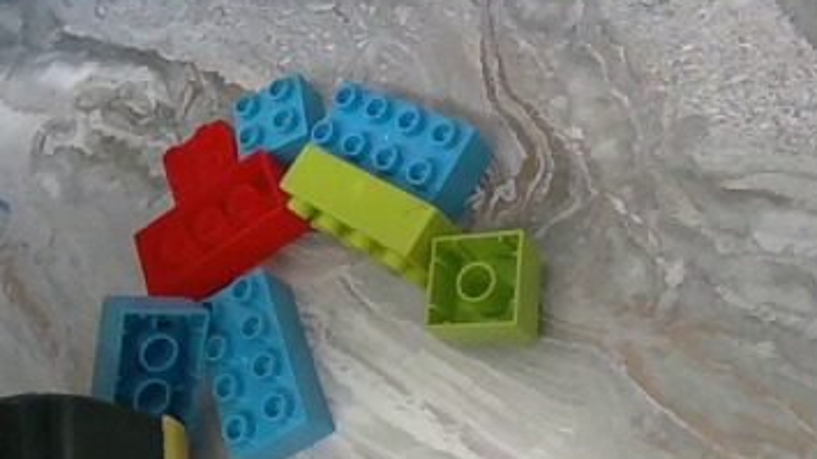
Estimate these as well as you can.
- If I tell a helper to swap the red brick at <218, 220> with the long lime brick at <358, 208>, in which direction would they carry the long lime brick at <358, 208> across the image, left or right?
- left
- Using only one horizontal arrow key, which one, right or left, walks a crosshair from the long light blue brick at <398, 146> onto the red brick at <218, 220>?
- left
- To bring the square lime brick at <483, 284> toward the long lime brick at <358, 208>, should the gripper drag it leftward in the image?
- yes
